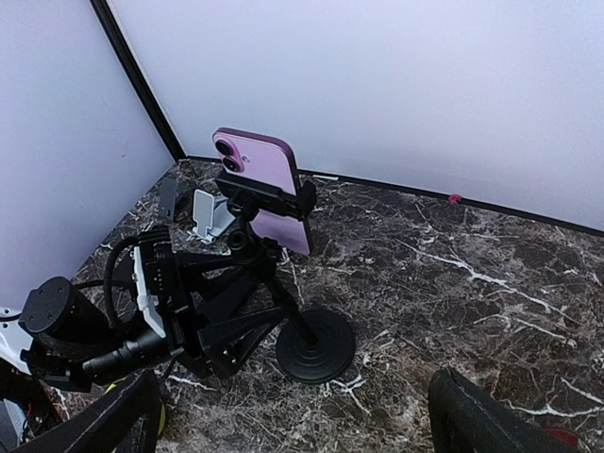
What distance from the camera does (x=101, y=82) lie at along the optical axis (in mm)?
694

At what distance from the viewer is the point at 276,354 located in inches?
16.98

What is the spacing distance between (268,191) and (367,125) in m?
0.385

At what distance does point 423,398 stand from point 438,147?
1.333 ft

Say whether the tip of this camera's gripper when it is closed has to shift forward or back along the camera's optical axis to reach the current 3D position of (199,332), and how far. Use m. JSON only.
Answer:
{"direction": "forward", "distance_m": 0.153}

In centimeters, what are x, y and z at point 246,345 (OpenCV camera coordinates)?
(-4.2, 10.7, 27.8)

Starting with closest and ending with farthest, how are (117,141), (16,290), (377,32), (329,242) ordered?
(377,32) → (329,242) → (16,290) → (117,141)

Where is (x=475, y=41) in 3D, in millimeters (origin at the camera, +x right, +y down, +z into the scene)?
(256, -260, 354)

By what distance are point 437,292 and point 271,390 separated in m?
0.276

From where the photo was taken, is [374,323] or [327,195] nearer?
[374,323]

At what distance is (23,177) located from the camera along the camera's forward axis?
0.577m

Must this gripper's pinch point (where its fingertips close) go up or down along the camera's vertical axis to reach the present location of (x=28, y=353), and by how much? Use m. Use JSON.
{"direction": "down", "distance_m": 0.073}

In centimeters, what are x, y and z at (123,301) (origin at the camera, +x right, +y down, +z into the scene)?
(-34.8, 15.2, 58.9)

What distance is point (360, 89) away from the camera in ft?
1.698

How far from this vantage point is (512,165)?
45.5cm

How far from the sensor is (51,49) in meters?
0.545

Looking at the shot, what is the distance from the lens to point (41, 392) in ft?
1.535

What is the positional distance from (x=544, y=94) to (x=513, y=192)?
19.6 cm

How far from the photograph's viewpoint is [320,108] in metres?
0.592

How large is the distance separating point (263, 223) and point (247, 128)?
0.500m

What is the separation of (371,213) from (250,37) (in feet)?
1.328

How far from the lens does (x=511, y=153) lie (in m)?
0.444

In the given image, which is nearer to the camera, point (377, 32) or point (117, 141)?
point (377, 32)

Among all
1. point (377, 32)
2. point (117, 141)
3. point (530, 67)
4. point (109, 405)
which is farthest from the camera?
point (117, 141)

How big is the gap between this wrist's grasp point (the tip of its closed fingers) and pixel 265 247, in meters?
0.205

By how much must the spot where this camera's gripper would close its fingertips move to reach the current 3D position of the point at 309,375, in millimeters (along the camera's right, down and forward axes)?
(21, 142, 301)

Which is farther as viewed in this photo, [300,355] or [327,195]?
[327,195]
